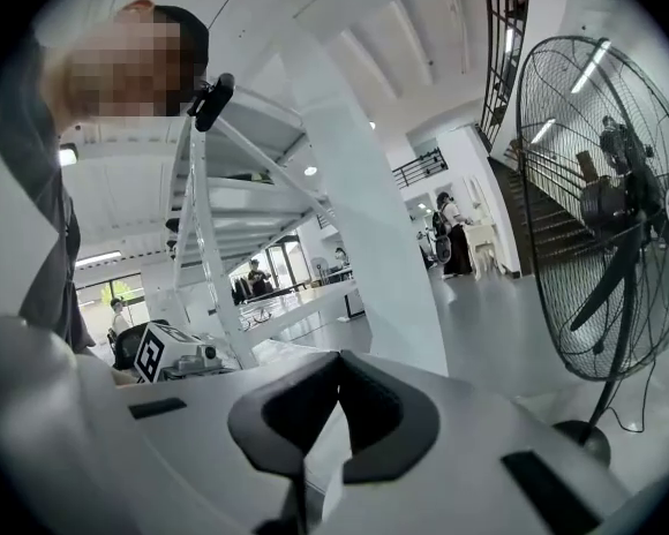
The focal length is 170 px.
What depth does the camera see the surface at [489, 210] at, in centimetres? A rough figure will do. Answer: 184
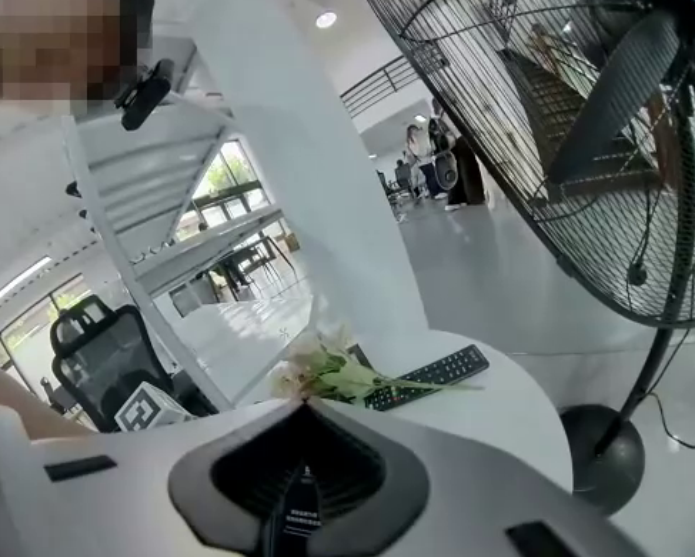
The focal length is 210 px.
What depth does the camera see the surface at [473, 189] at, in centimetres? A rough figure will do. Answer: 267
